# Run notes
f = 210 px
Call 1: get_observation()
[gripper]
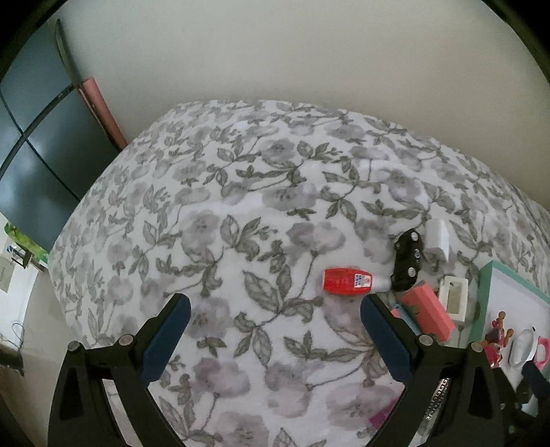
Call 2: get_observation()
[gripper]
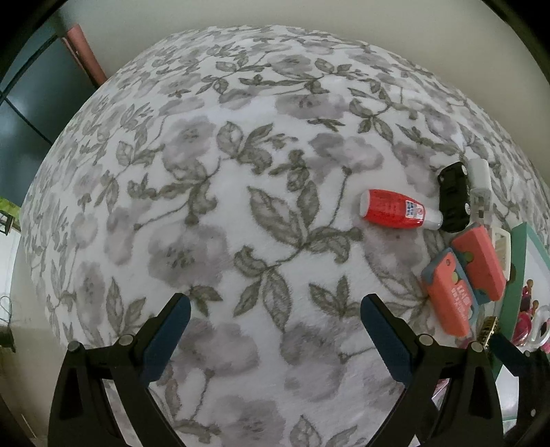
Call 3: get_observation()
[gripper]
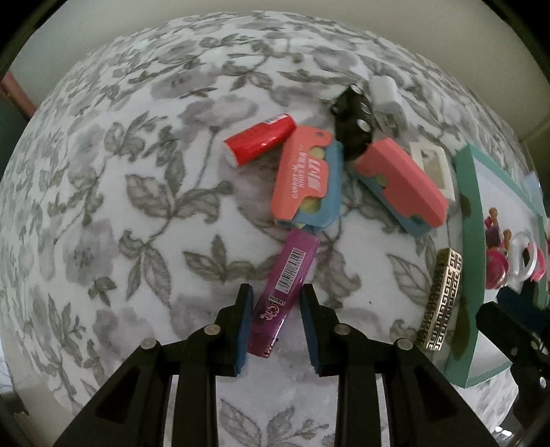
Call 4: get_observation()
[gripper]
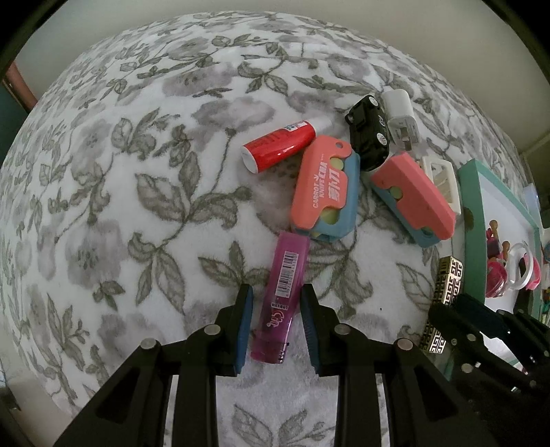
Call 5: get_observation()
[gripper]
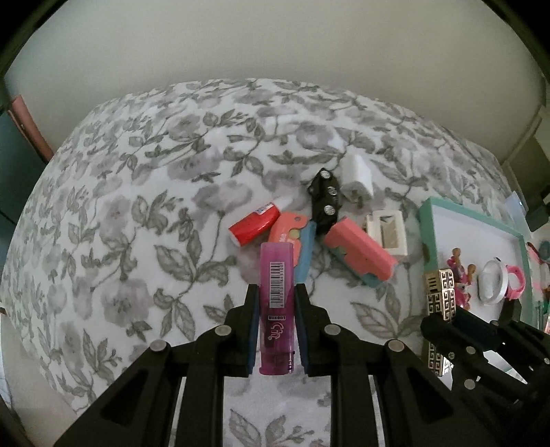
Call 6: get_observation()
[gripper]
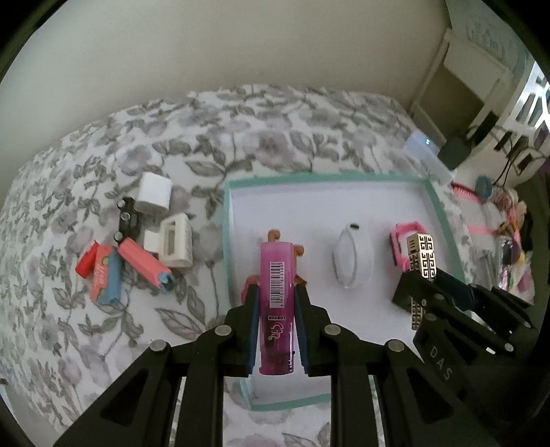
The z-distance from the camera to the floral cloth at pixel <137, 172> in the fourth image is 13.8 centimeters.
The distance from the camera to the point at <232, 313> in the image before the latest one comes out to 9.5 centimeters.
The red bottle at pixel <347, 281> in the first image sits 20.0 centimeters from the camera.
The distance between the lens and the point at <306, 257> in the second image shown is 15.0 centimeters.
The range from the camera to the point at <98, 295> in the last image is 17.1 centimeters.
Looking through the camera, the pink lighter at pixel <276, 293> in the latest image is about 11.4 centimeters away.
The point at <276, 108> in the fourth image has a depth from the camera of 15.9 centimeters.
